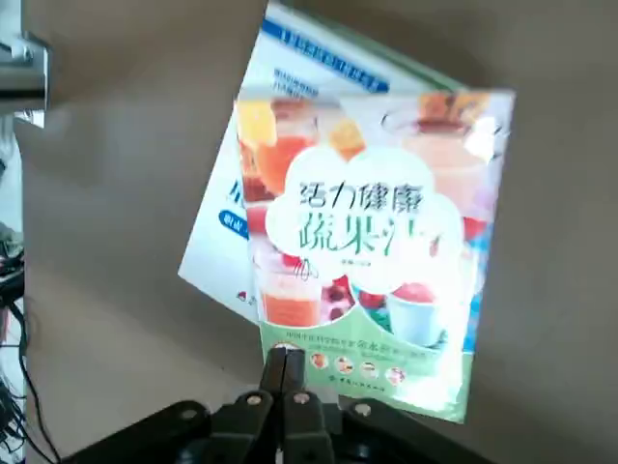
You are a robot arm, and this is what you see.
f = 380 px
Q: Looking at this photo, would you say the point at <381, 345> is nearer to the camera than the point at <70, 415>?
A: yes
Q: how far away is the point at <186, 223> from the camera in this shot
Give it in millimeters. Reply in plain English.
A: From the viewpoint of this photo, the point at <186, 223> is 377 mm away.
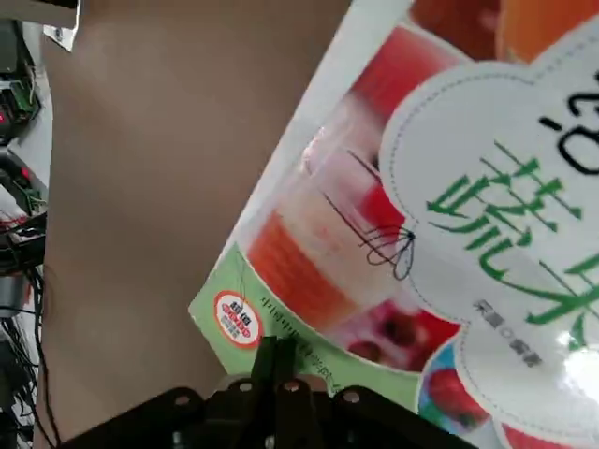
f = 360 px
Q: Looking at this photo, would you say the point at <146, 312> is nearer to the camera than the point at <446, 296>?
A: no
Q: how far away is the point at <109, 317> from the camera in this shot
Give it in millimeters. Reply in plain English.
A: From the viewpoint of this photo, the point at <109, 317> is 360 mm away.
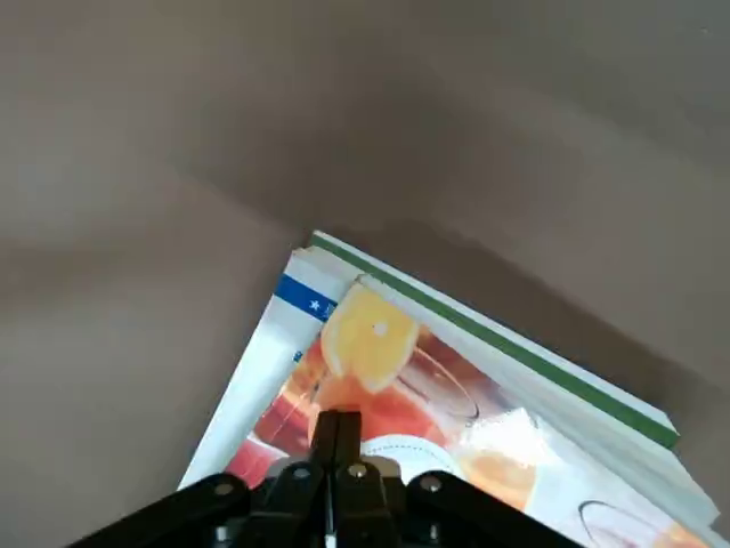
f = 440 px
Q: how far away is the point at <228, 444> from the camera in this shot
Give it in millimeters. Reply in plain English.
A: From the viewpoint of this photo, the point at <228, 444> is 180 mm away.
